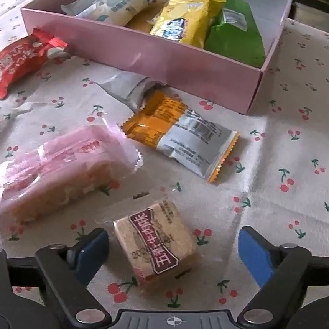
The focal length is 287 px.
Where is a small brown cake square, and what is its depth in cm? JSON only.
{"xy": [157, 240], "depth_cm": 13.9}
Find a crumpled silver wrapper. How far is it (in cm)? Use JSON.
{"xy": [128, 88], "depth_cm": 20.3}
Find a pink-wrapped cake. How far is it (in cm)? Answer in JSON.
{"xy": [59, 171], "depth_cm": 15.4}
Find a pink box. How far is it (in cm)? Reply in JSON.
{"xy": [174, 68], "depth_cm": 21.7}
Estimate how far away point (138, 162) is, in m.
0.17
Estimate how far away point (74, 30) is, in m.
0.23
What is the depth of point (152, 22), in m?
0.26
